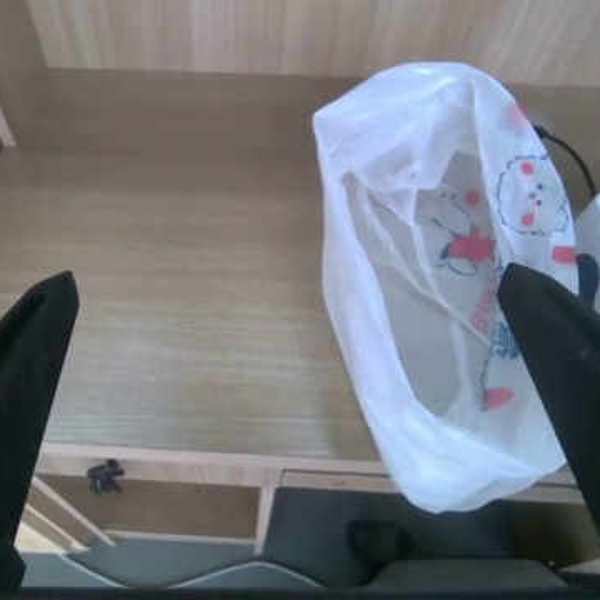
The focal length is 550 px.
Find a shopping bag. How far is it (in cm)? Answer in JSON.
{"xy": [454, 285], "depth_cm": 47.6}
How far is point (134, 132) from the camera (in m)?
0.59
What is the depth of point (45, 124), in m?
0.59
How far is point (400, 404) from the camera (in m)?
0.33
